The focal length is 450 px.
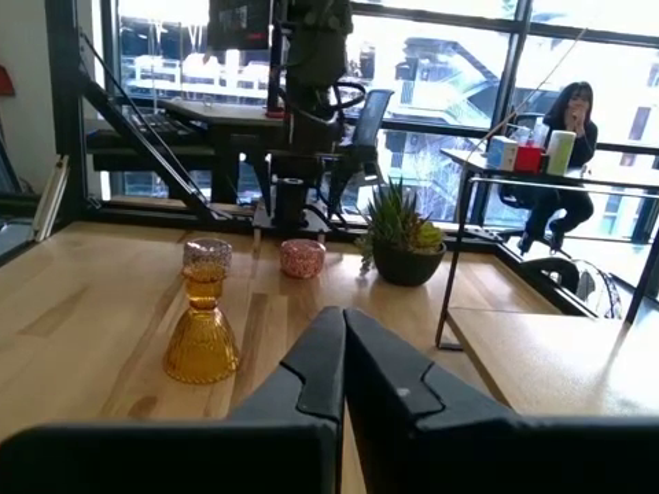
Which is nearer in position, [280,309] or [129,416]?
[129,416]

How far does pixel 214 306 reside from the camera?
39.1cm

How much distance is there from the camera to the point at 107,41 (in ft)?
10.269

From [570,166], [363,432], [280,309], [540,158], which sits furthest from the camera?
[570,166]

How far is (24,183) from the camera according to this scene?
2.874 m

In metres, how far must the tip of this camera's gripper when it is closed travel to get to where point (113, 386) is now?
0.323

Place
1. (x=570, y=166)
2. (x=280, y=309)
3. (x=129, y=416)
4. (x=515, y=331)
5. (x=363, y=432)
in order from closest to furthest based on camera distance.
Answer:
1. (x=363, y=432)
2. (x=129, y=416)
3. (x=515, y=331)
4. (x=280, y=309)
5. (x=570, y=166)

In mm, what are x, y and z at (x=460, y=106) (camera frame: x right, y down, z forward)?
(1033, -1113, 3576)

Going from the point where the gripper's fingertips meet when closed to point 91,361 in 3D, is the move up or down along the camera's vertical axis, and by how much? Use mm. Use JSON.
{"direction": "down", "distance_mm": 84}

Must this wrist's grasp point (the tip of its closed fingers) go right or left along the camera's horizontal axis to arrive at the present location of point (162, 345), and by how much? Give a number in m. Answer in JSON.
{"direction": "left", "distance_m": 0.166}

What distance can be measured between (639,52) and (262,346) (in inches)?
170.10

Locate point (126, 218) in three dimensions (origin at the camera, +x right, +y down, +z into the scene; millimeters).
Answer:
(-349, -48, 745)

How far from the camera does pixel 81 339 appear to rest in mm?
413

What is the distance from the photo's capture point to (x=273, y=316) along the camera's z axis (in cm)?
50.5

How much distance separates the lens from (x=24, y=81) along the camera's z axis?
2.701m

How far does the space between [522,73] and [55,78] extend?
12.099ft

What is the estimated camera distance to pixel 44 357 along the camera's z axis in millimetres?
379

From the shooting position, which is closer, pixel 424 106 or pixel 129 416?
pixel 129 416

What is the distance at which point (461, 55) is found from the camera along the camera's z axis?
3501mm

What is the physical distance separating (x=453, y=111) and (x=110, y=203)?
3280 millimetres

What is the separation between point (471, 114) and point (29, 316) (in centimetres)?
364.4

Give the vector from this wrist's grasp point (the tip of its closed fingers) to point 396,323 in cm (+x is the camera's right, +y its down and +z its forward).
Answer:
(7.2, 7.0, 41.2)

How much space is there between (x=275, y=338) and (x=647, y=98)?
169.84 inches

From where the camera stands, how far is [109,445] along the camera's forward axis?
0.033m

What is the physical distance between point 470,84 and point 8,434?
3784mm

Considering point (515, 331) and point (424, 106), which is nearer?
point (515, 331)

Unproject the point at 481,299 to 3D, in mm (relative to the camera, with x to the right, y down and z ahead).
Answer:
(205, 72, 614)
